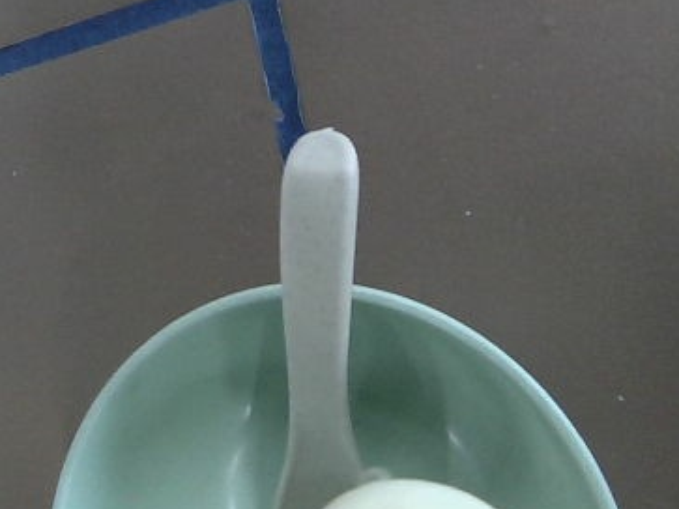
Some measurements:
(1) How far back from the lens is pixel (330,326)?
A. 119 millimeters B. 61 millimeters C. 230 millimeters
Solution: C
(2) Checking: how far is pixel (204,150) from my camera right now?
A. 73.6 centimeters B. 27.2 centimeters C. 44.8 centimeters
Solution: B
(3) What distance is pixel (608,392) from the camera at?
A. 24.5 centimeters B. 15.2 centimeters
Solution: A
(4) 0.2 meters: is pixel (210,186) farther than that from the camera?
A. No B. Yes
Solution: B
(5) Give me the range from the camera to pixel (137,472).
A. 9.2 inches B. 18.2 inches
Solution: A
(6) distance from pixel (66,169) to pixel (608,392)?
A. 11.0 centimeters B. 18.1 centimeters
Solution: B
